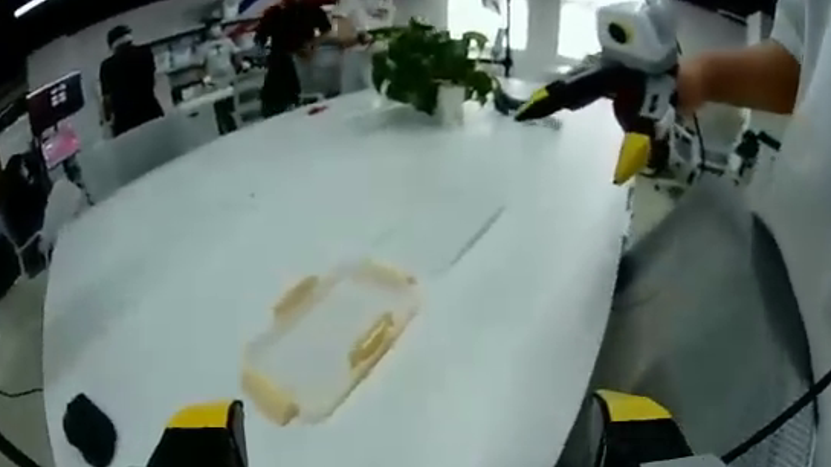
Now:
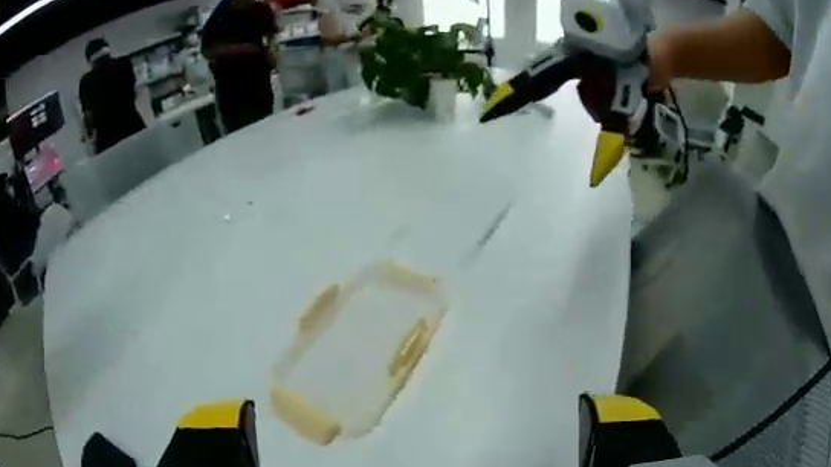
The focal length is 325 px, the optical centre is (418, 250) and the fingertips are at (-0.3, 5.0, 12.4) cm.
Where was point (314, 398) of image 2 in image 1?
[282, 382]
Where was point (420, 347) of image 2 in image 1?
[385, 341]
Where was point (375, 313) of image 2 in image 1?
[348, 307]
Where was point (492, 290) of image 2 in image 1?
[469, 293]
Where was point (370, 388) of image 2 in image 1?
[333, 376]
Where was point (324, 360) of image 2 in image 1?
[295, 348]
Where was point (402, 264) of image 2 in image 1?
[381, 262]
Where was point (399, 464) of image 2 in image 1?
[350, 451]
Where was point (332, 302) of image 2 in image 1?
[308, 294]
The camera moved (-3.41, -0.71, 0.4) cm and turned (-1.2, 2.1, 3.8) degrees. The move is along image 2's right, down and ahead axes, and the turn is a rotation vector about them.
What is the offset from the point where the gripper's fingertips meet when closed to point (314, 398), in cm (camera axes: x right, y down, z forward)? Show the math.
Same point in image 1: (282, 382)
Lens distortion: too large to triangulate
Estimated depth ≈ 24.6 cm
Right of the camera ≈ -8.9 cm
Down from the camera ≈ 12.6 cm
Offset = (right, down, depth) - fingertips = (-8.9, 12.6, 24.6) - (-0.3, 5.0, 12.4) = (-8.6, 7.6, 12.2) cm
Would the fingertips close on that exact spot? no
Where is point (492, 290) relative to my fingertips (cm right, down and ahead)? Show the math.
Same point in image 1: (469, 293)
Lens distortion: small
Without the rotation = (469, 293) rotated by (1.2, -2.1, -3.8) degrees = (459, 283)
Parallax in x = 459 - 492 = -33 px
Pixels from centre = 459 - 418 = 41 px
Depth = (focal length · move right - pixels from centre · move ahead) / parallax = (325 · (-3.41) - 41 · 0.4) / (-33) = (-1108.25 - 16.4) / (-33) = -1124.65 / (-33) = 34.1 cm
Right of the camera ≈ 8.0 cm
Down from the camera ≈ 4.3 cm
Offset = (right, down, depth) - fingertips = (8.0, 4.3, 34.1) - (-0.3, 5.0, 12.4) = (8.3, -0.7, 21.7) cm
Would the fingertips close on that exact spot? no
